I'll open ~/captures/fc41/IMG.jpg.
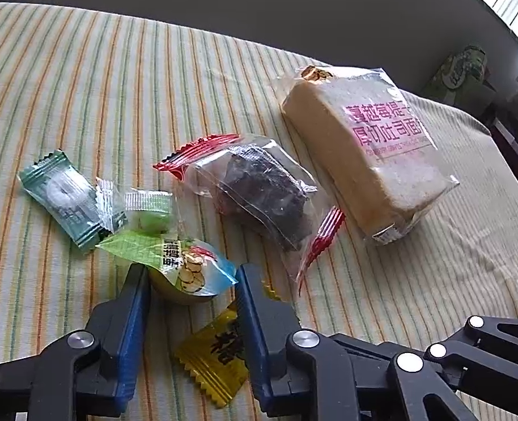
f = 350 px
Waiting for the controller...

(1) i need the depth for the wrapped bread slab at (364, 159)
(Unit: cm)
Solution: 18.1
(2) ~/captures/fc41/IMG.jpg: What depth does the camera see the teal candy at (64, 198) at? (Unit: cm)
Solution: 11.9
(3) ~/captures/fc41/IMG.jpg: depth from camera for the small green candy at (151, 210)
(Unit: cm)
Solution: 13.0
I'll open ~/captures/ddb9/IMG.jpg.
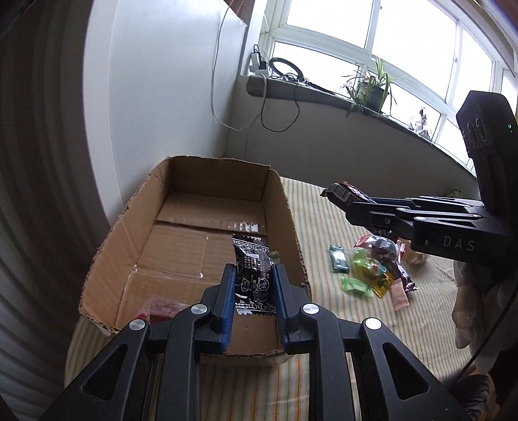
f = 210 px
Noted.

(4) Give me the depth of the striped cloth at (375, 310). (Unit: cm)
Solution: 19.8
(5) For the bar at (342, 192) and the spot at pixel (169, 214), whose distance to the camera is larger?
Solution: spot at pixel (169, 214)
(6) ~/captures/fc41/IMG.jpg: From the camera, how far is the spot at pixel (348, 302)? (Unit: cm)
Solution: 16.1
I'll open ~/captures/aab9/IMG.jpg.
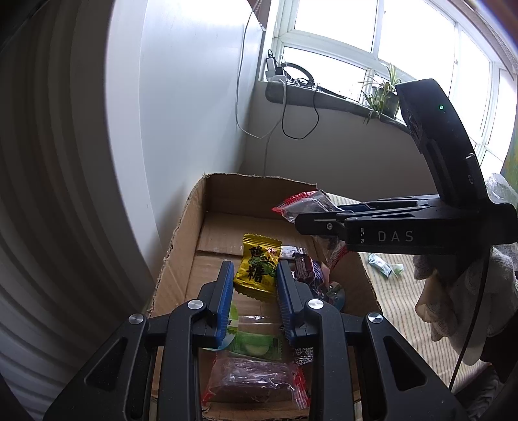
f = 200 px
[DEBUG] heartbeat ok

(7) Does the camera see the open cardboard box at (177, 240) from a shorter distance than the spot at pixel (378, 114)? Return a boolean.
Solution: True
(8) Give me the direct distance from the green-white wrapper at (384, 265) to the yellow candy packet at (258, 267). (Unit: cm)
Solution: 22.3
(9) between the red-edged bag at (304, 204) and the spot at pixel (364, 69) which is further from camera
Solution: spot at pixel (364, 69)
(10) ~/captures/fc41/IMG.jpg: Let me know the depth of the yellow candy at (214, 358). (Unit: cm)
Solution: 11.4
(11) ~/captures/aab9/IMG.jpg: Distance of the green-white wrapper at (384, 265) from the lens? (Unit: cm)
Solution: 23.7
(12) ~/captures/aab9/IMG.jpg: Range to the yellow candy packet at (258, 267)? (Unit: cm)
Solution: 11.7
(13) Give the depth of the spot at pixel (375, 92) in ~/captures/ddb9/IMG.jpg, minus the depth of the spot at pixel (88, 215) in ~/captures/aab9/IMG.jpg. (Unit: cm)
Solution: 45.7
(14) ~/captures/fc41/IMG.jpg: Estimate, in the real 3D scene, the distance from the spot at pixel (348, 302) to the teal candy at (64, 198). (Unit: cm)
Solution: 13.4
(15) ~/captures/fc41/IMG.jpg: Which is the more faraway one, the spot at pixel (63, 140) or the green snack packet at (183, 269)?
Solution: spot at pixel (63, 140)
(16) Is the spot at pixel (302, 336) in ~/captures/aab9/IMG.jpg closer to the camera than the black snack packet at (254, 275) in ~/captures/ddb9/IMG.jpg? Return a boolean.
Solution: True
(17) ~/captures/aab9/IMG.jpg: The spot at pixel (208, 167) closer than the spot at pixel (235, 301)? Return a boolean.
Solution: False
